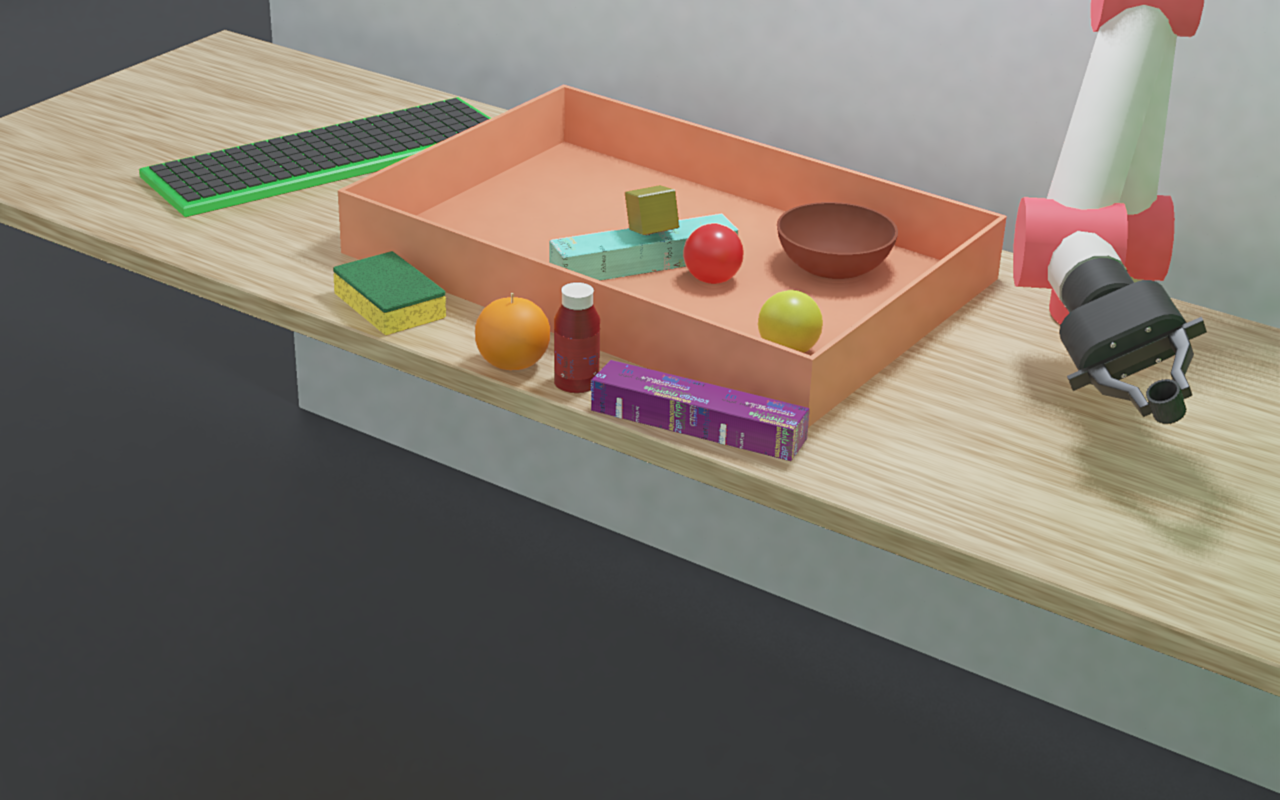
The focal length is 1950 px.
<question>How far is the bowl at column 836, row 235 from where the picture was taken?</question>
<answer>~2.17 m</answer>
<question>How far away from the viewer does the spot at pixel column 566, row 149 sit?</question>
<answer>~2.39 m</answer>
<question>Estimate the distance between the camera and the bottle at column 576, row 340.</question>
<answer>~1.86 m</answer>
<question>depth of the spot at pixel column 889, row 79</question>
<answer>~2.30 m</answer>
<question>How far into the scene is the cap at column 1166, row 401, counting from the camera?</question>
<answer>~1.69 m</answer>
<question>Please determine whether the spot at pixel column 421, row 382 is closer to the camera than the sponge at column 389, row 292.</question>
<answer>no</answer>
